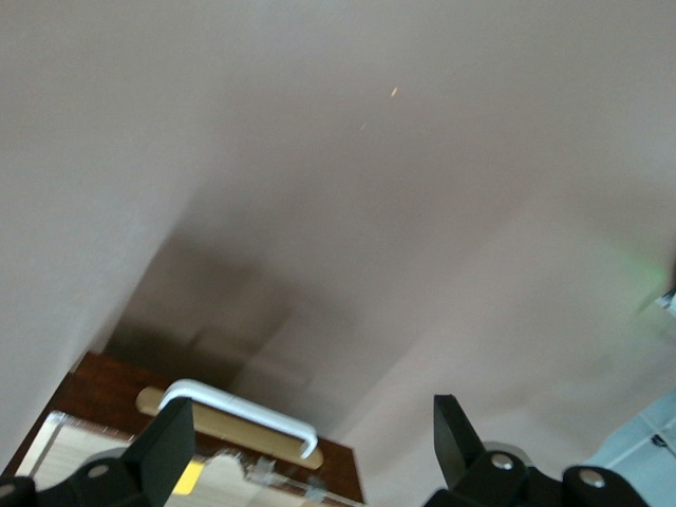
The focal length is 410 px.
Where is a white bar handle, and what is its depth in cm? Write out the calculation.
Pixel: (203, 393)
Endpoints: (166, 391), (317, 443)
Apparent size = √((317 - 166)² + (443 - 391)²) = 160 px
Actual size ≈ 16.2 cm
Depth = focal length · actual size / apparent size = 410 · 16.2 / 160 = 41.5 cm
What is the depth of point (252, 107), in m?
0.40
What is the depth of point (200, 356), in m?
0.53
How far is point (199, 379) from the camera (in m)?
0.55
